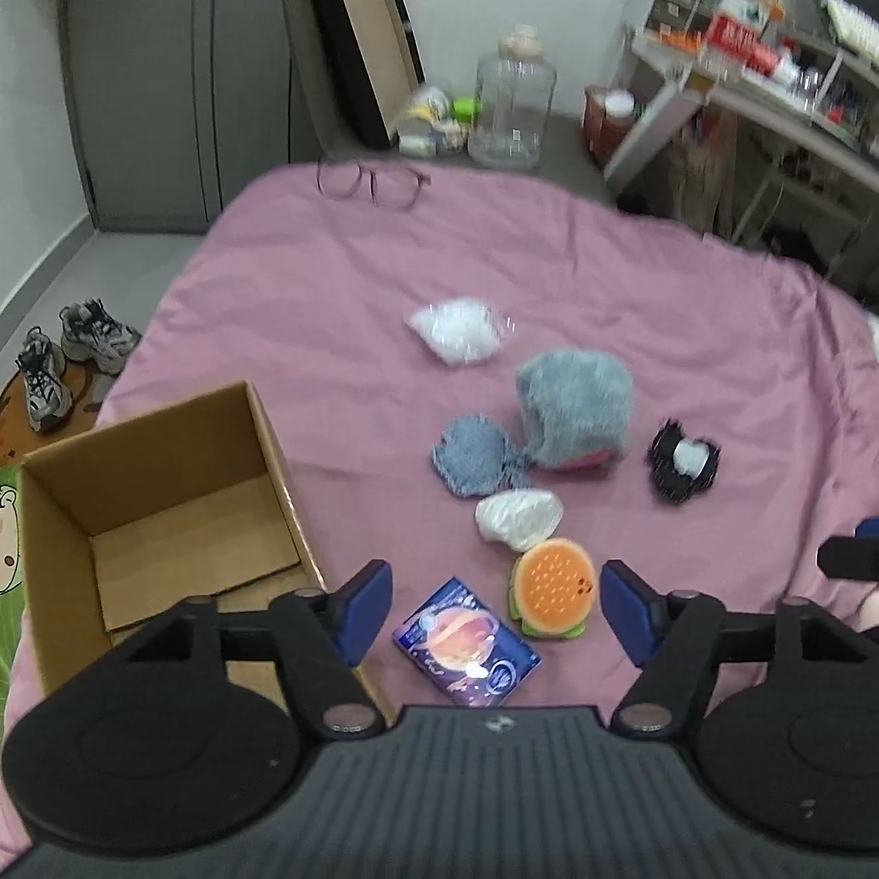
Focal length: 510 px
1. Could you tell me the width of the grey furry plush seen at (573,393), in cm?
7.6cm
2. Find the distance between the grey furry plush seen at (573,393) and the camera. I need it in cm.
31.5cm
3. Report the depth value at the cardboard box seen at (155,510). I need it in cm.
28.1cm
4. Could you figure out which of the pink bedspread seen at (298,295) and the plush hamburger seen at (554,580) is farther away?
the pink bedspread
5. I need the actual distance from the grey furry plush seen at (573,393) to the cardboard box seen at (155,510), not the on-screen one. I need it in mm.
289mm
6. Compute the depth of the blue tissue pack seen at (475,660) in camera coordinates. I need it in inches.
10.6in
